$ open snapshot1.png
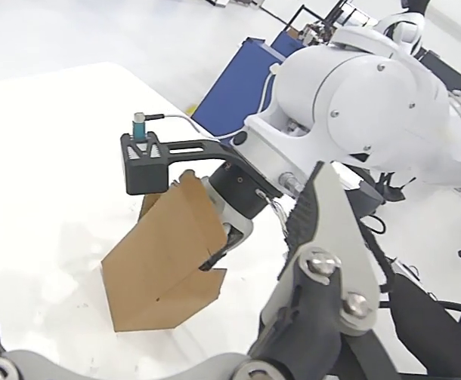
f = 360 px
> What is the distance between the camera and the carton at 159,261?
33.7 cm
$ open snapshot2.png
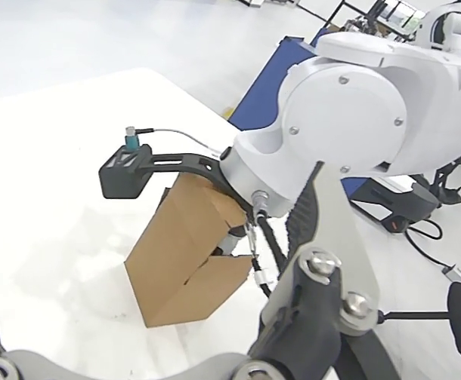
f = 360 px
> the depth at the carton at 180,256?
34.4 cm
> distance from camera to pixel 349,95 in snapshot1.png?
29.4 cm
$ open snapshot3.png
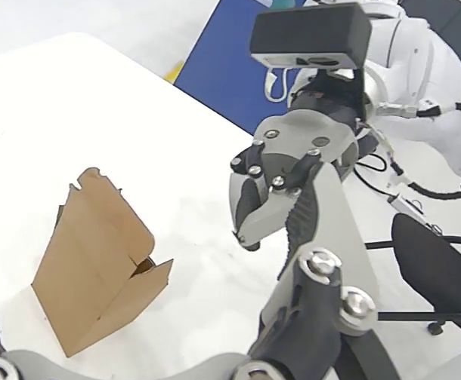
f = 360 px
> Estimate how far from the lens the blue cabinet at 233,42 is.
155.4 cm
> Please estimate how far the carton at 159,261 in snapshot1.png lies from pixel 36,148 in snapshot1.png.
26.9 cm
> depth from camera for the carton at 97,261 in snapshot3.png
25.1 cm
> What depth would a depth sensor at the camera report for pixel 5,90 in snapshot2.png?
155.0 cm
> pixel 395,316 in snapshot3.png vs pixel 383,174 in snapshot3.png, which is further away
pixel 383,174 in snapshot3.png
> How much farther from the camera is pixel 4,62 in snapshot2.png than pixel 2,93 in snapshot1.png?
121.1 cm
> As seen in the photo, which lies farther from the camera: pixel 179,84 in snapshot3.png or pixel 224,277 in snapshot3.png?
pixel 179,84 in snapshot3.png
